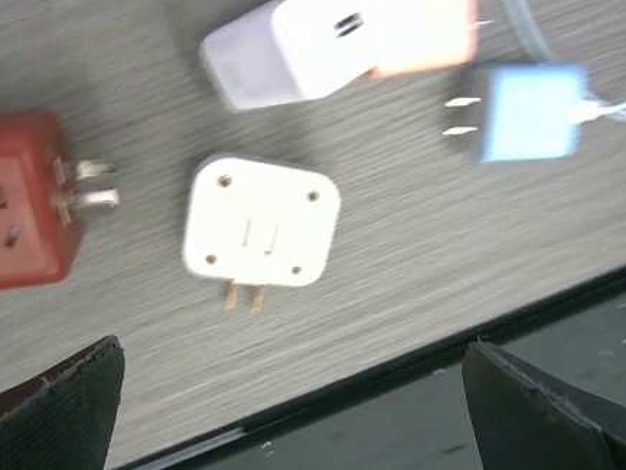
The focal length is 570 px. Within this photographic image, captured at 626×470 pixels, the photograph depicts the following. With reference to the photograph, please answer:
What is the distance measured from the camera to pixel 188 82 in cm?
24.3

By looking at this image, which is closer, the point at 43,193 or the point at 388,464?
the point at 43,193

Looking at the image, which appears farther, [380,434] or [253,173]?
[380,434]

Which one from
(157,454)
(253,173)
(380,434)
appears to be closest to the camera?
(253,173)

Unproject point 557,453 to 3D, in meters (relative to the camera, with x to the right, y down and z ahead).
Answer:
(0.042, 0.037, 0.093)

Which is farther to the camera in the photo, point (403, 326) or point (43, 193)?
point (403, 326)

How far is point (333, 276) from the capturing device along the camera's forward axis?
0.29 meters

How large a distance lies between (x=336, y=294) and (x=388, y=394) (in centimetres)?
7.3

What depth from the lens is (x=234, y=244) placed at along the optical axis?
255 millimetres

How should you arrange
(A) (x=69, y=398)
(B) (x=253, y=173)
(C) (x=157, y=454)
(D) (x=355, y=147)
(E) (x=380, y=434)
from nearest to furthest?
1. (A) (x=69, y=398)
2. (B) (x=253, y=173)
3. (D) (x=355, y=147)
4. (C) (x=157, y=454)
5. (E) (x=380, y=434)

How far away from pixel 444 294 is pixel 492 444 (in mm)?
186

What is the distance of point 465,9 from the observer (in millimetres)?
233

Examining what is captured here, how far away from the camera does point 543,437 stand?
0.325 feet

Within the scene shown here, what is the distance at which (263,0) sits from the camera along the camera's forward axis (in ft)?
0.79

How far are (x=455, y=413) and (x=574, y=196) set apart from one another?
14.2 centimetres

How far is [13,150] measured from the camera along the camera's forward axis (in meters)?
0.18

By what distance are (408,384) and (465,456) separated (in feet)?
0.24

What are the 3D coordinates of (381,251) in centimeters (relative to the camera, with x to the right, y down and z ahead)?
(3.5, 0.9, 29.0)

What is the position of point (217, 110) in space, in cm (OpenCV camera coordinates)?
(-4.1, -5.4, 25.0)

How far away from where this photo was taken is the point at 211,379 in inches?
11.45

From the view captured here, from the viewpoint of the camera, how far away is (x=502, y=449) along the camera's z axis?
11.8cm

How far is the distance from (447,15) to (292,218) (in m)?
0.10

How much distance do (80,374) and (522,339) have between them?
277 millimetres
